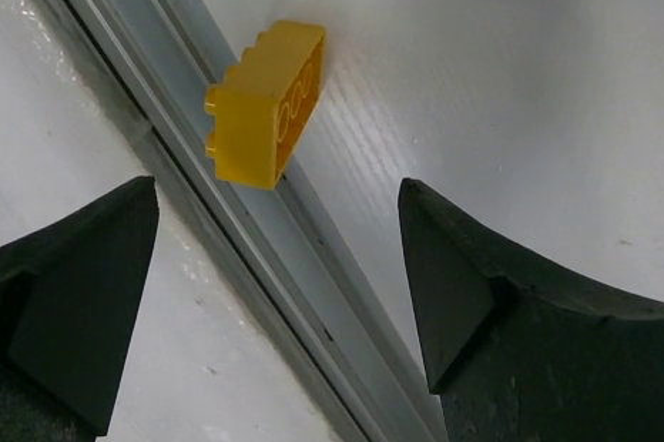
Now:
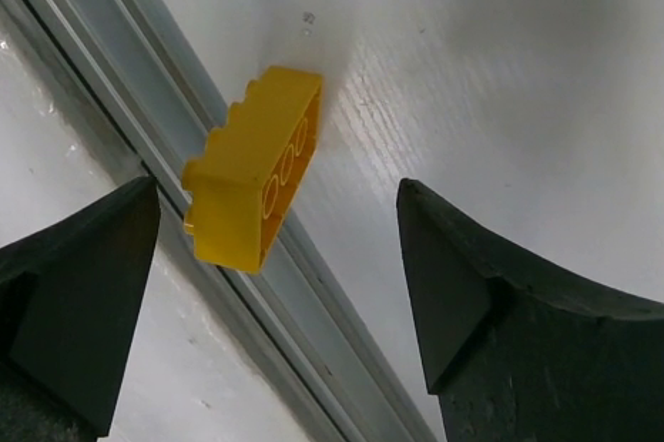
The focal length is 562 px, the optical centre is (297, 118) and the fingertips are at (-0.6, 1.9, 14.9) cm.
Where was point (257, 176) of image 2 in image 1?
[273, 93]
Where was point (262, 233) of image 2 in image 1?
[277, 152]
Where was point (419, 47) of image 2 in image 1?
out of view
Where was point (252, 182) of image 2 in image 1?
[269, 98]
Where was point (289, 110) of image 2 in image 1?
[297, 51]
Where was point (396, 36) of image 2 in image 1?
out of view
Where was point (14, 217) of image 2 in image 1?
[32, 179]
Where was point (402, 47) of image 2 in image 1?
[396, 0]
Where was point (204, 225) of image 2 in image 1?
[224, 147]
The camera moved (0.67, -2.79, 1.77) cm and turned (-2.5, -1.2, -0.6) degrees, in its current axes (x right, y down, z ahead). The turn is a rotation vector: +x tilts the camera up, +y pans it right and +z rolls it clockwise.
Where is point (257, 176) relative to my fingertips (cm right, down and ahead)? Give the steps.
Match in image 1: (273, 93)
Lens distortion: small
With the camera's turn undone = (273, 93) rotated by (2.5, 1.2, 0.6) degrees = (285, 68)
Parallax in y = 68 − 176 = -108 px
Pixels from centre = 68 − 118 = -50 px
Depth = (focal length × move down − pixels from centre × move ahead) / parallax = (562 × (-2.79) − (-50) × 1.77) / (-108) = (-1567.98 − (-88.5)) / (-108) = -1479.48 / (-108) = 13.7 cm
Right of the camera = (x − centre x) × depth / focal length = (257 − 297) × 13.7 / 562 = -1.0 cm
Down from the camera = (y − centre y) × depth / focal length = (176 − 118) × 13.7 / 562 = 1.4 cm
From the fingertips = (right, down, depth) − fingertips = (-1.0, 1.4, 13.7) − (-0.6, 1.9, 14.9) = (-0.4, -0.5, -1.2) cm
Would the fingertips close on that exact spot? maybe
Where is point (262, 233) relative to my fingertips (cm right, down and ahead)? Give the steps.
Match in image 1: (277, 152)
Lens distortion: small
With the camera's turn undone = (277, 152) rotated by (2.5, 1.2, 0.6) degrees = (289, 127)
Parallax in y = 127 − 233 = -106 px
Pixels from centre = 127 − 118 = 9 px
Depth = (focal length × move down − pixels from centre × move ahead) / parallax = (562 × (-2.79) − 9 × 1.77) / (-106) = (-1567.98 − 15.93) / (-106) = -1583.91 / (-106) = 14.9 cm
Right of the camera = (x − centre x) × depth / focal length = (262 − 297) × 14.9 / 562 = -0.9 cm
Down from the camera = (y − centre y) × depth / focal length = (233 − 118) × 14.9 / 562 = 3.0 cm
From the fingertips = (right, down, depth) − fingertips = (-0.9, 3.0, 14.9) − (-0.6, 1.9, 14.9) = (-0.3, 1.1, 0.0) cm
Would the fingertips close on that exact spot? yes
